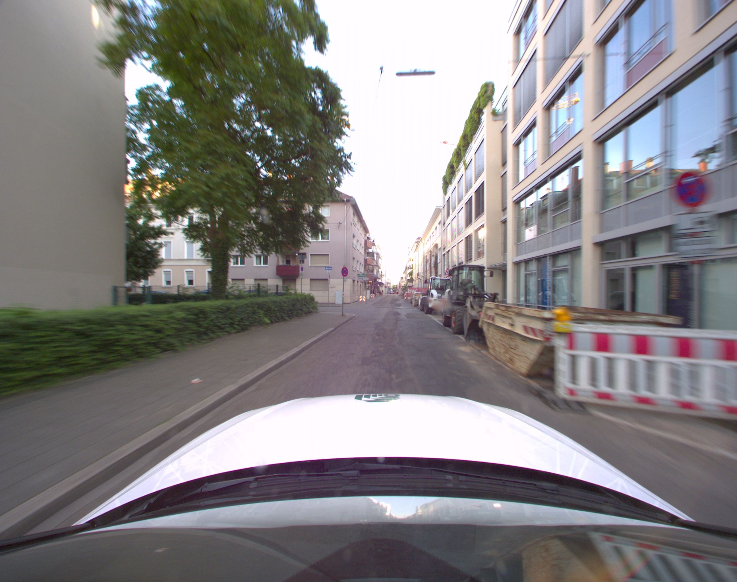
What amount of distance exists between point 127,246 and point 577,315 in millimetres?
16472

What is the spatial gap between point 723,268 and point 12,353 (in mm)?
12508

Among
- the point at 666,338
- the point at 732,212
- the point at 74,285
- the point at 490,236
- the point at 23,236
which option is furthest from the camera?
the point at 490,236

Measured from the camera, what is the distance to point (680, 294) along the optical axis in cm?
674

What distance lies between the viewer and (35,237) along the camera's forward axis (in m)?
7.39

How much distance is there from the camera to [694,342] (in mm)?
3294

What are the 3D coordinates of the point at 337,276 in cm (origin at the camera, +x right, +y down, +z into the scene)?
(-405, -144, 3097)

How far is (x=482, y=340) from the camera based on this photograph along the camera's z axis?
26.1 ft

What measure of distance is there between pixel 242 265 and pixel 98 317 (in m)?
29.3

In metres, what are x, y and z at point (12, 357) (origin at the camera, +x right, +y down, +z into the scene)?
(-4.84, 0.91, 3.69)

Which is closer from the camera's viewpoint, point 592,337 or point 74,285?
point 592,337

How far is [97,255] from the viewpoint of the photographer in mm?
9890

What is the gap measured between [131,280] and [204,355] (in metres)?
9.84

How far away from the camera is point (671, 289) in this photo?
6.97m

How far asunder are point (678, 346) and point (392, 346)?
5034 millimetres

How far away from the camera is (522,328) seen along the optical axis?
15.9 feet

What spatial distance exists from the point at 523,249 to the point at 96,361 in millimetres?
16374

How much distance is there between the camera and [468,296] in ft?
34.4

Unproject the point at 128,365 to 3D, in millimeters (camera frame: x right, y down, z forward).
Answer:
(-4580, 1391, 5144)

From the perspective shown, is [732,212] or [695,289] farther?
[695,289]

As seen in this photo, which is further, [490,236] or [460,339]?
[490,236]

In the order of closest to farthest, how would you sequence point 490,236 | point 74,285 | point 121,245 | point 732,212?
1. point 732,212
2. point 74,285
3. point 121,245
4. point 490,236

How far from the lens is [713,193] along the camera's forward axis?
19.3ft
